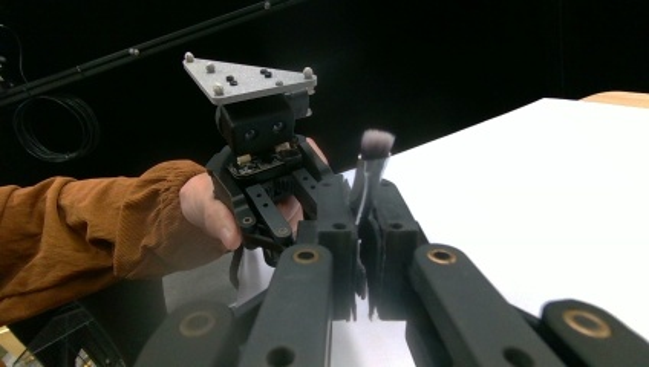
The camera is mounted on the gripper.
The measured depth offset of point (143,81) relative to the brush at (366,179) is 97.5 centimetres.
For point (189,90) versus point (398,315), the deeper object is point (189,90).
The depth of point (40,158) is 107.7 centimetres.
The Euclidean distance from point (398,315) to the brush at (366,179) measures 3.6 centimetres.
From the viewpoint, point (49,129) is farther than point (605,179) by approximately 75.6 centimetres.
